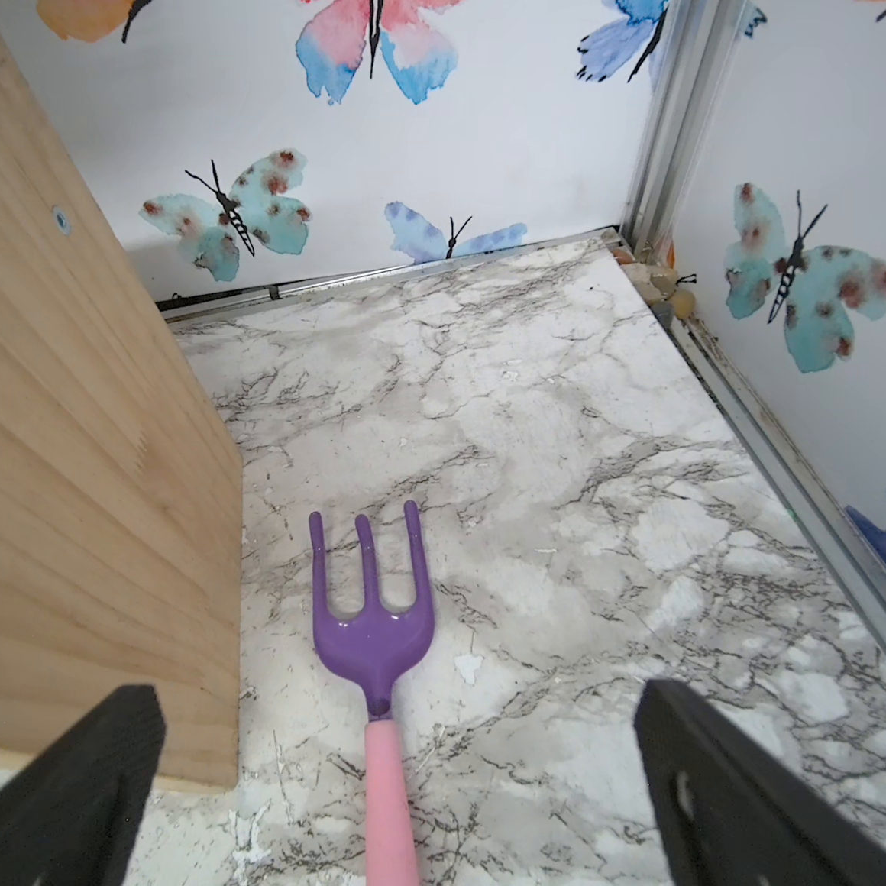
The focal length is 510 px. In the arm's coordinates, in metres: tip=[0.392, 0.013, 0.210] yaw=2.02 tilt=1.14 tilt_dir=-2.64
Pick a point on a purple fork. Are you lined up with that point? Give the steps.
Purple fork: pixel (367, 648)
Going straight down, the gripper lands at: (433, 811)
Offset right in the picture ≈ -0.032 m
Offset up in the picture ≈ 0.069 m
Picture right, in the arm's axes = (cos(yaw), sin(yaw)) = (cos(2.02), sin(2.02)) = (-0.434, 0.901)
Picture up, in the arm's axes = (-sin(yaw), cos(yaw)) = (-0.901, -0.434)
Move = offset right · picture right + offset up · picture up = -0.032 · (-0.434, 0.901) + 0.069 · (-0.901, -0.434) = (-0.048, -0.059) m
Target = tip + move = (0.392, 0.013) + (-0.048, -0.059) = (0.344, -0.046) m
Distance to move = √((-0.048)² + (-0.059)²) = 0.076 m
Lined up (within 0.02 m)? 0.076 ≥ 0.02, so no
